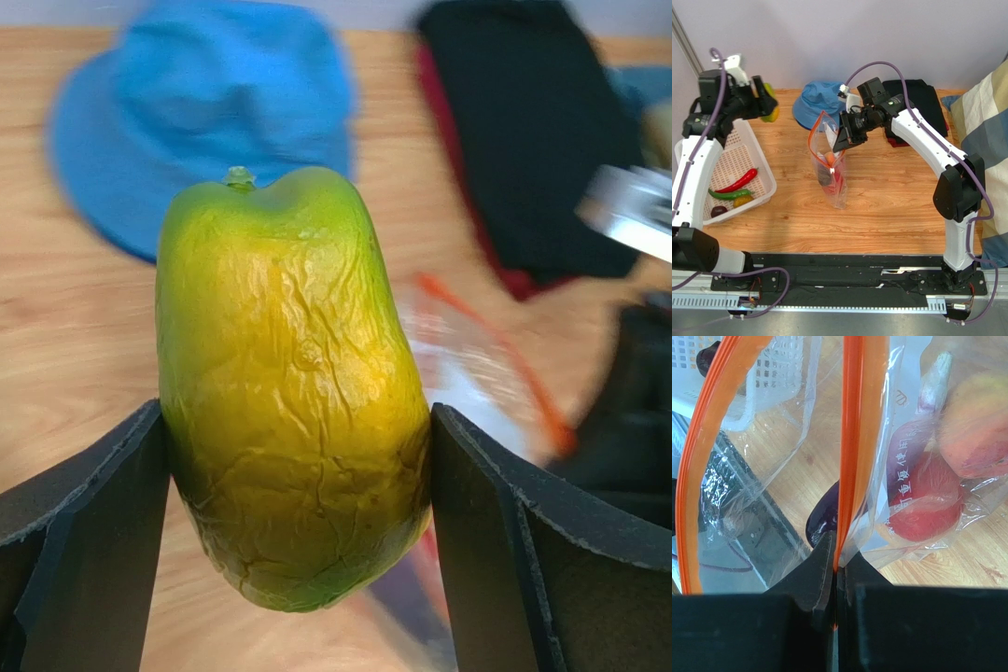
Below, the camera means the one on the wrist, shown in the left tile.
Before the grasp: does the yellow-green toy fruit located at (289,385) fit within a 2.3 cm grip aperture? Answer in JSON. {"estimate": false}
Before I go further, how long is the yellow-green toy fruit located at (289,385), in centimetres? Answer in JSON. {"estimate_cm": 9.8}
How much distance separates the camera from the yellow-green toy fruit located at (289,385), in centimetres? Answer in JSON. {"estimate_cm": 12.1}
